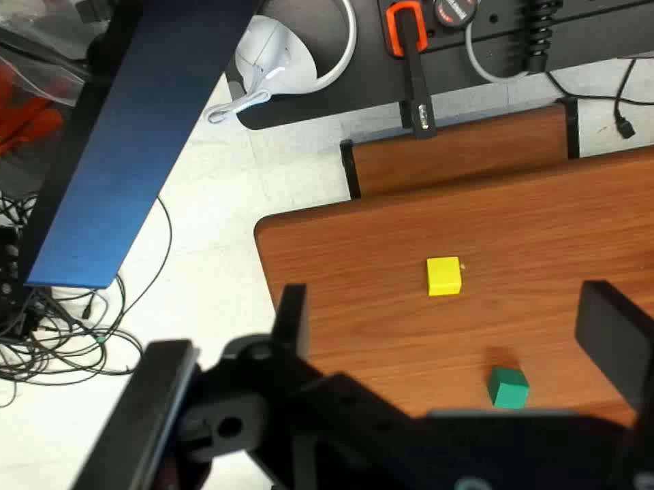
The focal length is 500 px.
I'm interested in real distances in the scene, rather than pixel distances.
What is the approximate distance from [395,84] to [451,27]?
6.5 centimetres

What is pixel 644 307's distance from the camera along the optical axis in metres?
0.48

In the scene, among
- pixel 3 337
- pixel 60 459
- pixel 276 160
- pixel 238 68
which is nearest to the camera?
pixel 238 68

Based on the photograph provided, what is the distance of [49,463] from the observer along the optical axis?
69.91 inches

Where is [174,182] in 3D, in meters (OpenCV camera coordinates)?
(-0.401, -0.165, 1.357)

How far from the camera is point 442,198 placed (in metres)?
0.46

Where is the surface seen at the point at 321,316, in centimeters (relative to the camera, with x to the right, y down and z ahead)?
(-0.6, 7.5, 52.6)

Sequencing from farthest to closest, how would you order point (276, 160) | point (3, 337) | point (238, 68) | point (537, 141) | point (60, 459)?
point (60, 459)
point (3, 337)
point (276, 160)
point (537, 141)
point (238, 68)

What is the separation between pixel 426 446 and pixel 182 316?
59.53 inches

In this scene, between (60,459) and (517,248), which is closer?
(517,248)

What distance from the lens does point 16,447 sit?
1.76m

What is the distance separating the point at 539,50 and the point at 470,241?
0.582ft

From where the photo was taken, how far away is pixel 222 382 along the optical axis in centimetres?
11.2

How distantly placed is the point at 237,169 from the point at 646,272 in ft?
3.40

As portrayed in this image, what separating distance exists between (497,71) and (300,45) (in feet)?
0.57

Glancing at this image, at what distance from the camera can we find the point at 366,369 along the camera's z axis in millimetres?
541

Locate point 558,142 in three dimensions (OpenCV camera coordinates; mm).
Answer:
(515, -228, 1079)

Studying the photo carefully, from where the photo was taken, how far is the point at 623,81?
3.659 ft

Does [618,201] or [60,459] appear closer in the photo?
[618,201]

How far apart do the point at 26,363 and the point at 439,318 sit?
1.54 metres

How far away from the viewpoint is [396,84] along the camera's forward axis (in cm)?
44.4

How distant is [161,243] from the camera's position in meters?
1.43

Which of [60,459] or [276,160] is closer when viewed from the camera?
[276,160]
